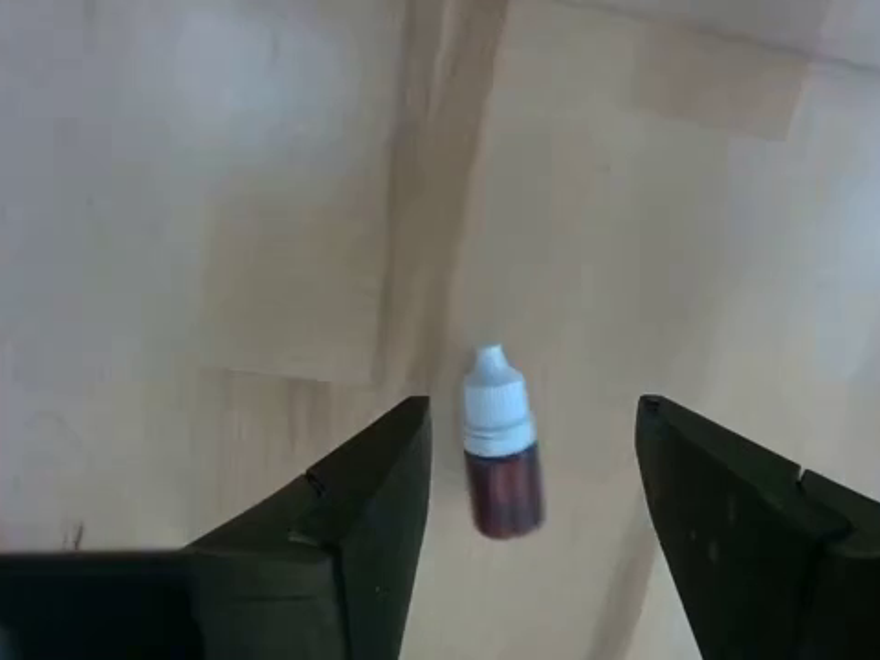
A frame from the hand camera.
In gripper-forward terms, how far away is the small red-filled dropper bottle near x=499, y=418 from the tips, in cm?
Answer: about 2.9 centimeters
